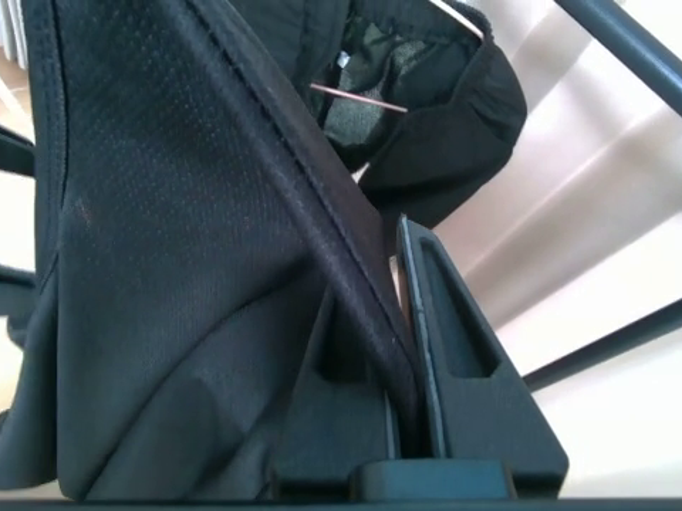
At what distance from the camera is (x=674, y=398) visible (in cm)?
64.6

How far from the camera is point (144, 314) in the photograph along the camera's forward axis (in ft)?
0.399

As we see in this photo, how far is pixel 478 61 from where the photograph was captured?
45.7cm

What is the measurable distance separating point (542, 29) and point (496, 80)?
136 millimetres

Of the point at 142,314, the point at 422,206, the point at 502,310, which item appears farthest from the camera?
the point at 502,310

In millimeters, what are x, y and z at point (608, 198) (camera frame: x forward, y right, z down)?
(575, 342, -74)

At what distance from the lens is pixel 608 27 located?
0.302m

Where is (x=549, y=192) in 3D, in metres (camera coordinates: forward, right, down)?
(0.630, 0.289, -0.089)

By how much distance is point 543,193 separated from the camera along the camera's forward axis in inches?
25.07

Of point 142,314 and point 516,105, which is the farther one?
point 516,105

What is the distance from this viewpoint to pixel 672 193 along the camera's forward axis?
1.704 feet

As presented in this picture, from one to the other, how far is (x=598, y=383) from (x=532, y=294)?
18.4 centimetres

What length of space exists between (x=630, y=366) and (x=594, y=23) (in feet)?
1.829

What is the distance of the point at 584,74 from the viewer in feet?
1.736

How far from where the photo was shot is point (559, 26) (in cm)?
52.3

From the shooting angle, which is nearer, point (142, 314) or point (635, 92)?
point (142, 314)

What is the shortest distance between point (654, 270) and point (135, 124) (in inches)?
25.80

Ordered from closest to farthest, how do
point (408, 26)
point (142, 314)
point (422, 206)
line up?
point (142, 314) < point (408, 26) < point (422, 206)

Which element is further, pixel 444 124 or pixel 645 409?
pixel 645 409

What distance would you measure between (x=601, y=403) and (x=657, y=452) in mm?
108

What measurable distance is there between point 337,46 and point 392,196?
19.0 centimetres

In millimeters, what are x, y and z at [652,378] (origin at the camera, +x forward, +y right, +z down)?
(655, 456, 180)

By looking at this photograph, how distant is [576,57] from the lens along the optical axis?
1.728 ft
